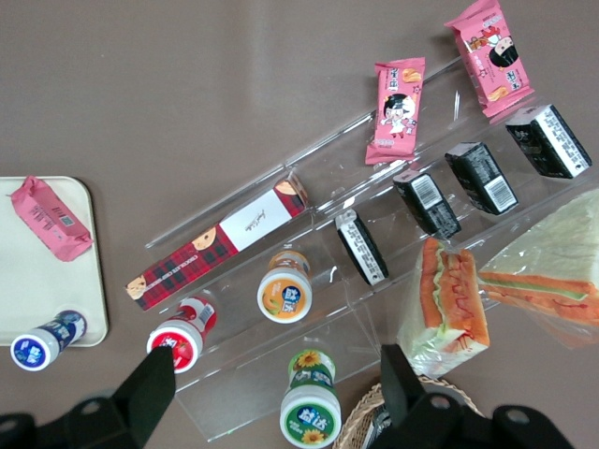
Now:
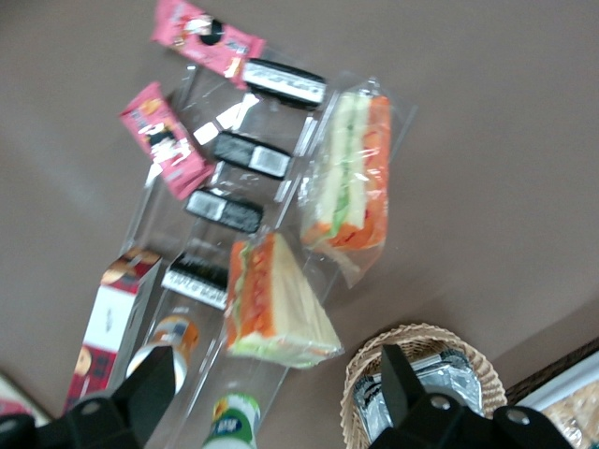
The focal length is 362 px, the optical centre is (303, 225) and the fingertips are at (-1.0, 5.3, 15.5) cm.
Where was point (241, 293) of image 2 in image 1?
[440, 286]
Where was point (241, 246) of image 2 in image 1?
[436, 244]
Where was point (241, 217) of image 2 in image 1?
[444, 220]
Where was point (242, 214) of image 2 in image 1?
[446, 219]
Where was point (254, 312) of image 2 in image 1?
[460, 312]
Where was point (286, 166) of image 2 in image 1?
[508, 207]
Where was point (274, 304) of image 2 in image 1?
[483, 316]
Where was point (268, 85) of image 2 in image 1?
[550, 138]
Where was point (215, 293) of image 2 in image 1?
[373, 264]
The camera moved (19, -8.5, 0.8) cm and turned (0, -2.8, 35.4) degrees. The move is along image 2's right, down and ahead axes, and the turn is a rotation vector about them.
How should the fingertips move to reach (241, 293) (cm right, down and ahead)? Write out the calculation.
In image 1: (440, 286)
Lens distortion: small
Without the rotation = (440, 286) rotated by (0, 2.8, -35.4) degrees = (470, 189)
Disparity in x = 470 - 241 = 229 px
Pixels from centre = 470 - 303 = 167 px
Depth = (focal length * move right - pixels from centre * move ahead) / disparity = (362 * 19 - 167 * 0.8) / 229 = (6878 - 133.6) / 229 = 6744.4 / 229 = 29.5 cm
Right of the camera = (x - centre x) * depth / focal length = (241 - 303) * 29.5 / 362 = -5.1 cm
Down from the camera = (y - centre y) * depth / focal length = (293 - 225) * 29.5 / 362 = 5.5 cm
Offset = (right, down, depth) - fingertips = (-5.1, 5.5, 29.5) - (-1.0, 5.3, 15.5) = (-4.1, 0.2, 14.0) cm
Between the fingers? no
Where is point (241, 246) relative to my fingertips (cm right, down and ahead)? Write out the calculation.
In image 1: (436, 244)
Lens distortion: small
Without the rotation = (436, 244) rotated by (0, 2.8, -35.4) degrees = (441, 157)
Disparity in x = 441 - 241 = 200 px
Pixels from centre = 441 - 303 = 138 px
Depth = (focal length * move right - pixels from centre * move ahead) / disparity = (362 * 19 - 138 * 0.8) / 200 = (6878 - 110.4) / 200 = 6767.6 / 200 = 33.8 cm
Right of the camera = (x - centre x) * depth / focal length = (241 - 303) * 33.8 / 362 = -5.8 cm
Down from the camera = (y - centre y) * depth / focal length = (246 - 225) * 33.8 / 362 = 2.0 cm
Offset = (right, down, depth) - fingertips = (-5.8, 2.0, 33.8) - (-1.0, 5.3, 15.5) = (-4.8, -3.3, 18.3) cm
Between the fingers? no
